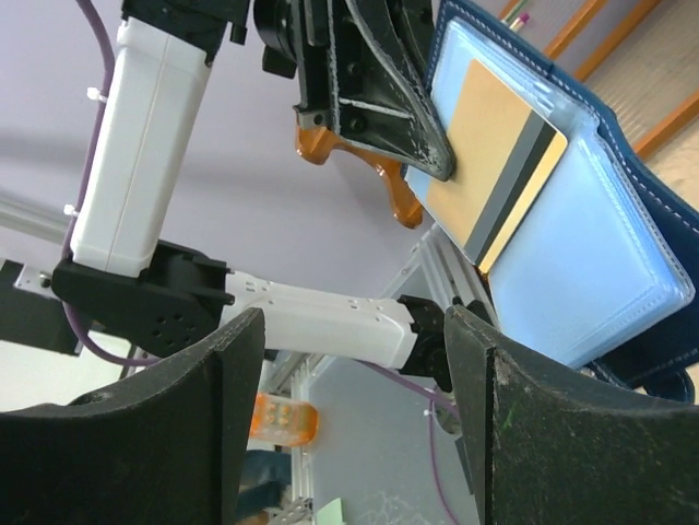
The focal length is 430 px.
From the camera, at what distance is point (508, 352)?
3.89 inches

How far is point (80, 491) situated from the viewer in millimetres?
56

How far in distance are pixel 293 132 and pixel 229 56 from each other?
0.126 m

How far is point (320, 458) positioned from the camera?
0.819 meters

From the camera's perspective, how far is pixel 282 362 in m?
1.183

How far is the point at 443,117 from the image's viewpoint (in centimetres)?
19.4

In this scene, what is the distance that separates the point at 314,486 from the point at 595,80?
80.1cm

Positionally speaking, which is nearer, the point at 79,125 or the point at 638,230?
the point at 638,230

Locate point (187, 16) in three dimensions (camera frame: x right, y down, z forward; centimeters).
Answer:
(-10.2, -15.2, 25.6)

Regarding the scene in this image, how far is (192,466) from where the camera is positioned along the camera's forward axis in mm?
84

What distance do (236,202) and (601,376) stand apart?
1.998ft

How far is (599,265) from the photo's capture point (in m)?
0.131

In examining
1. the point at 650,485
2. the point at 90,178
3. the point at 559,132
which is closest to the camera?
the point at 650,485

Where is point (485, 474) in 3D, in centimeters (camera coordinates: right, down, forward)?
(3.2, 5.0, 10.4)

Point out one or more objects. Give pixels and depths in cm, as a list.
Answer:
- tan card (492,164): 17.4 cm
- card holder (594,296): 13.4 cm

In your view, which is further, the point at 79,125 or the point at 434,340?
the point at 79,125

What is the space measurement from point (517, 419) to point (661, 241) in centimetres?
7.0

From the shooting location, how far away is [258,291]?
1.316 feet
